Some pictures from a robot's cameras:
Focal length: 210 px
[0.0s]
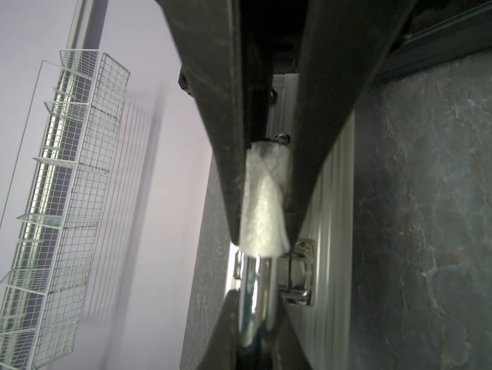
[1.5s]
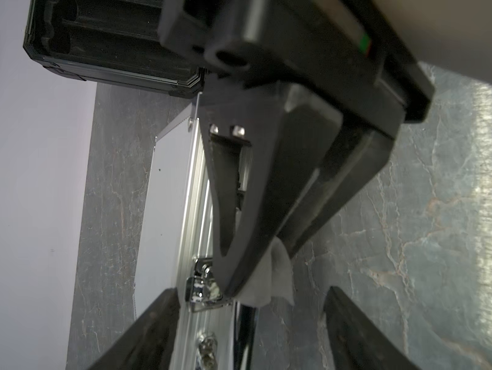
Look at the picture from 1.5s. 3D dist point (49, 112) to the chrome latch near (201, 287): 24.4 inches
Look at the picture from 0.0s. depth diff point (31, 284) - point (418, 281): 11.1 inches
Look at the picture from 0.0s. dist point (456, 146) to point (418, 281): 4.3 inches
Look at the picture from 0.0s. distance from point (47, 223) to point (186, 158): 14.1 inches
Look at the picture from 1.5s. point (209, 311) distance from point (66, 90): 25.7 inches
